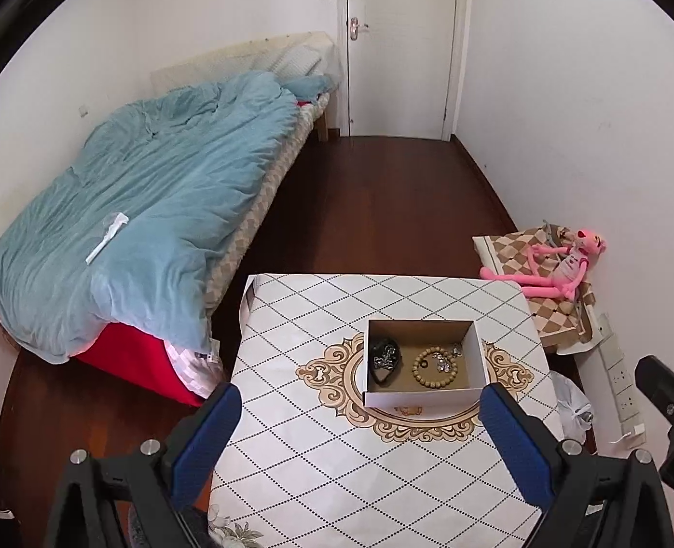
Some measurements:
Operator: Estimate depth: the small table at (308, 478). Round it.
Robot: ~14 inches.
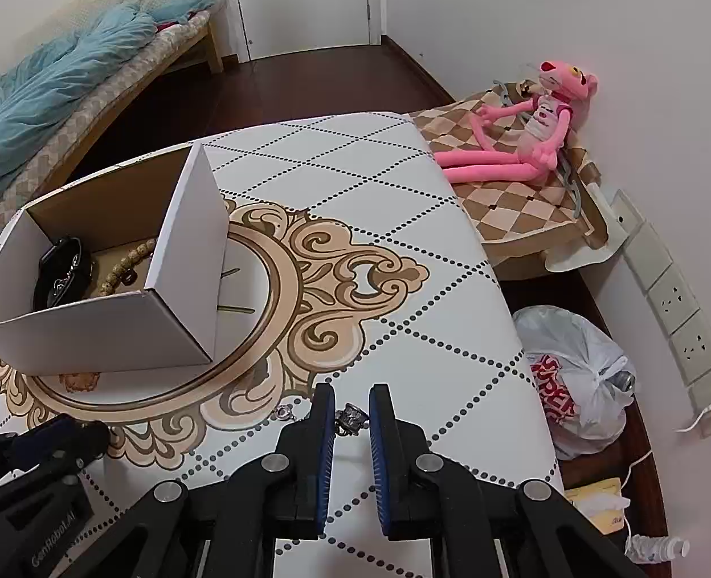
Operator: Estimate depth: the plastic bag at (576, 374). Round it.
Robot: ~17 inches.
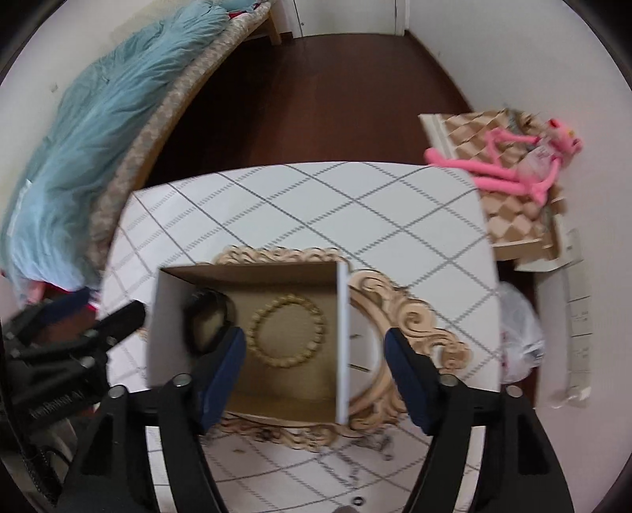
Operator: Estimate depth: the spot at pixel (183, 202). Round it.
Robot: ~13 inches.
